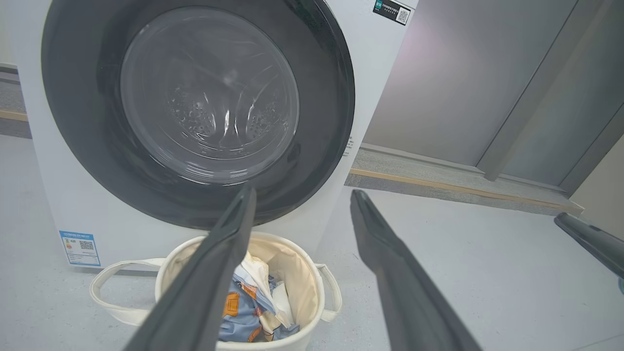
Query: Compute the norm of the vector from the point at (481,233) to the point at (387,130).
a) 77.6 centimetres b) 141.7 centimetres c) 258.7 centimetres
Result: a)
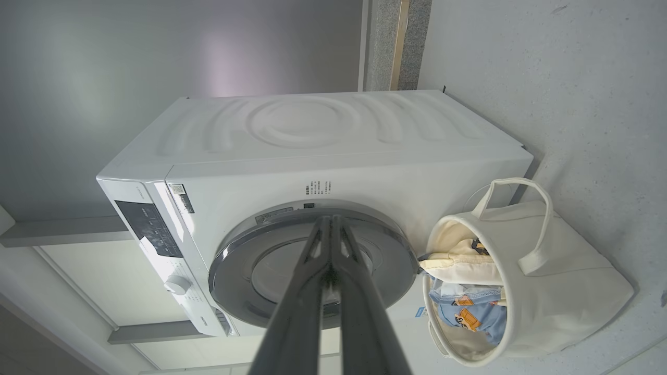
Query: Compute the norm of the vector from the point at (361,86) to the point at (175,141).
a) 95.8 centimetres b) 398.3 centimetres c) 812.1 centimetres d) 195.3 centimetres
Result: a)
